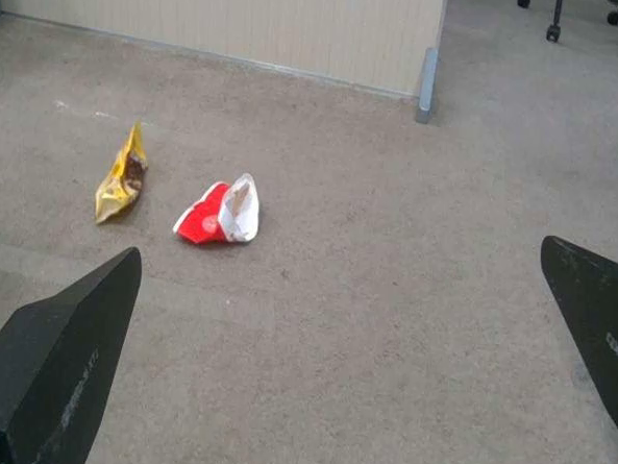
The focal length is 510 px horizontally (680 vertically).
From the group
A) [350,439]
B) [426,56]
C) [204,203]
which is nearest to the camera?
[350,439]

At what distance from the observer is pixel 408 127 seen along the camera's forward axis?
127.0 centimetres

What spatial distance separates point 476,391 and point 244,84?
876mm

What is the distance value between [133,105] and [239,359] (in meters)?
0.666

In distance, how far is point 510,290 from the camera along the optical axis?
0.843 meters

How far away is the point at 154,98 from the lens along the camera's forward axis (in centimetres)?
118.3

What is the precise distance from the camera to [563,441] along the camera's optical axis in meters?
0.624

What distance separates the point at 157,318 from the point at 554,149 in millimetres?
1058

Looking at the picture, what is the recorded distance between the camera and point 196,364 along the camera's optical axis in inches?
24.92

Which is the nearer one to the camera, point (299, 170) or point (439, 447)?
point (439, 447)

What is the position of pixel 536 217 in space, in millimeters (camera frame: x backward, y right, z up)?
(-1030, 459, 21)

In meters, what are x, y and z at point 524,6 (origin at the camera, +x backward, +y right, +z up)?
(-2.524, 1.059, 0.826)

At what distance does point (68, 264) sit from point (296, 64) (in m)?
0.869

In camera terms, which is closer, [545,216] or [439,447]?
[439,447]

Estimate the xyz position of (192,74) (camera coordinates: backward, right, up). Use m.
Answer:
(-1.318, -0.301, 0.303)

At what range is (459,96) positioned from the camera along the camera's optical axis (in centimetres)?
148.0

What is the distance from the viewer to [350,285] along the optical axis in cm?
79.7

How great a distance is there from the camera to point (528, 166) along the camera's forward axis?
120.1 centimetres

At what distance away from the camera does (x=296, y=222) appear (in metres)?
0.902

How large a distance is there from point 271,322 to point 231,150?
429 mm

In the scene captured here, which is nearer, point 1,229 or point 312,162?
point 1,229

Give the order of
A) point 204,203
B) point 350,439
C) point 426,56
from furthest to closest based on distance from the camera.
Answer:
point 426,56 > point 204,203 > point 350,439

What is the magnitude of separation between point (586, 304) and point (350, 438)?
0.502 meters
